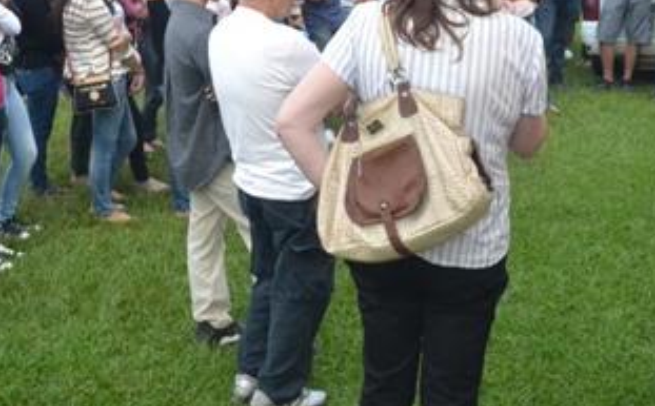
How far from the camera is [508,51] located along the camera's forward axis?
274 cm

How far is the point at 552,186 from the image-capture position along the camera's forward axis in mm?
7089

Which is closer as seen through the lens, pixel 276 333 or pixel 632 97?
pixel 276 333

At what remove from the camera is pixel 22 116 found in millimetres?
6202

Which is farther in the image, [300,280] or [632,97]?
[632,97]

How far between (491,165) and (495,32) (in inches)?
13.6

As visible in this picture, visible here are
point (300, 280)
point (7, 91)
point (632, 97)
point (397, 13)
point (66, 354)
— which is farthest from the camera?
point (632, 97)

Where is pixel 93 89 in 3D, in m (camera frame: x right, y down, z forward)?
(-1.31, -0.64, 6.26)

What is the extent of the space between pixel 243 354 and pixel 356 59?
6.17 ft

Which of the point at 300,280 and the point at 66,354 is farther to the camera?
the point at 66,354

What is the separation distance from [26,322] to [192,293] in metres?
0.83

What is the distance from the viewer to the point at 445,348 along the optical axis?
288cm

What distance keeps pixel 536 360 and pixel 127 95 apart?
10.7ft

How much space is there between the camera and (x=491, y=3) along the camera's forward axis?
274cm

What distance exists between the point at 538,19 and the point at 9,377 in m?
6.96

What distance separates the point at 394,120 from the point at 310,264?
1371 mm

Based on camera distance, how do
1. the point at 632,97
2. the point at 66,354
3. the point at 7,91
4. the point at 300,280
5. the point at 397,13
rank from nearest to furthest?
the point at 397,13 < the point at 300,280 < the point at 66,354 < the point at 7,91 < the point at 632,97

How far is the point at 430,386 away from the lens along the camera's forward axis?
2931mm

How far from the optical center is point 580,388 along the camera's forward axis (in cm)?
438

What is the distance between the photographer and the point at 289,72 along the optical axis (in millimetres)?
3829

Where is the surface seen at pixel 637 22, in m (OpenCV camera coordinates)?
(2.75, -1.61, 9.86)

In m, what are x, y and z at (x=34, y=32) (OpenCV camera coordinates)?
(-1.69, -0.99, 6.44)

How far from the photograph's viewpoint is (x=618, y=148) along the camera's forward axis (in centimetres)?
801
